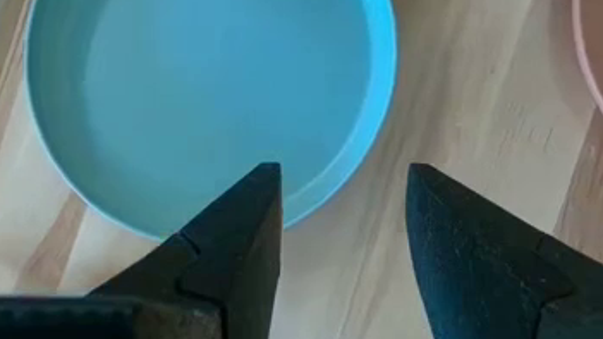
Which way is the blue plate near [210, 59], left or right of the gripper jaws?
left
